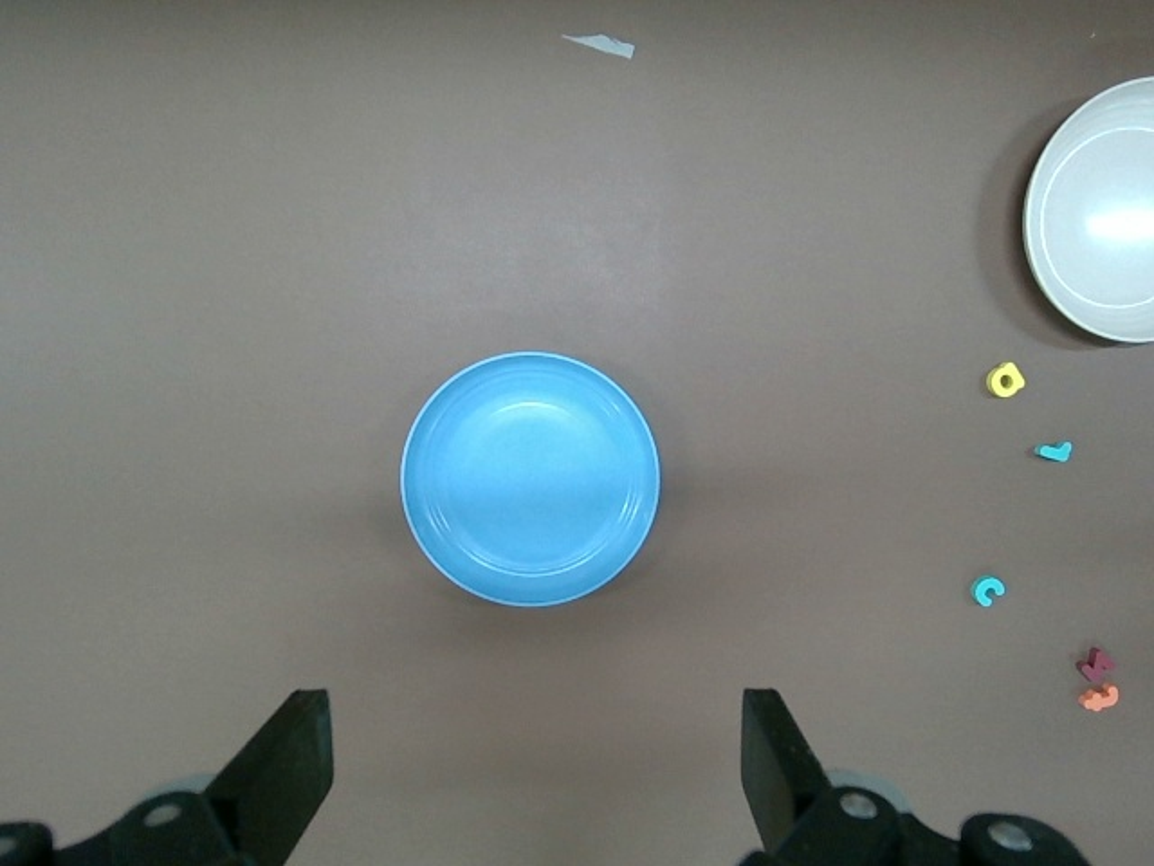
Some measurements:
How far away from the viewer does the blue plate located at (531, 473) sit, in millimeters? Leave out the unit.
553
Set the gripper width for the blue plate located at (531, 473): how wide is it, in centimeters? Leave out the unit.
19.7
